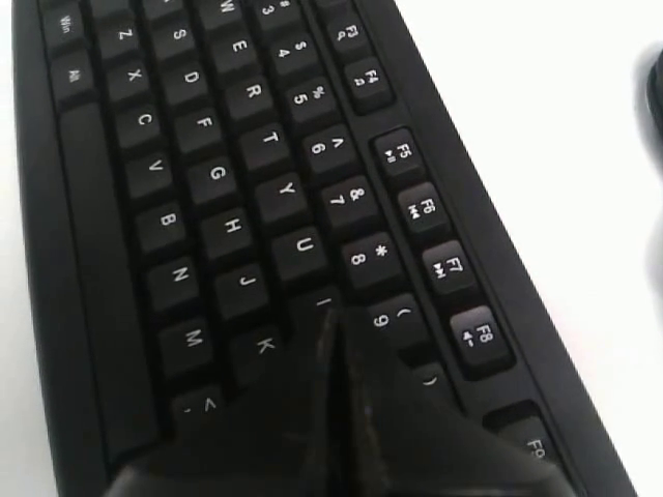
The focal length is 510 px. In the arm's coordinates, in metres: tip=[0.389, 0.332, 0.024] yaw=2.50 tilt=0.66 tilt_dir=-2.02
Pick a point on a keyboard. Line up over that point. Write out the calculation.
Keyboard: pixel (208, 186)
Where the gripper would land: (344, 373)
Gap right in the picture ~ -0.043 m
Gap up in the picture ~ 0.055 m
Picture right, in the arm's axes = (cos(yaw), sin(yaw)) = (cos(2.50), sin(2.50)) = (-0.801, 0.598)
Picture up, in the arm's axes = (-sin(yaw), cos(yaw)) = (-0.598, -0.801)
Move = gap right * picture right + gap up * picture up = -0.043 * (-0.801, 0.598) + 0.055 * (-0.598, -0.801) = (0.002, -0.070) m
Goal = tip + move = (0.389, 0.332) + (0.002, -0.070) = (0.391, 0.262) m
Distance to move = sqrt(0.002**2 + (-0.070)**2) = 0.070 m
Lined up to begin with (within 0.02 m)? 0.070 >= 0.02, so no
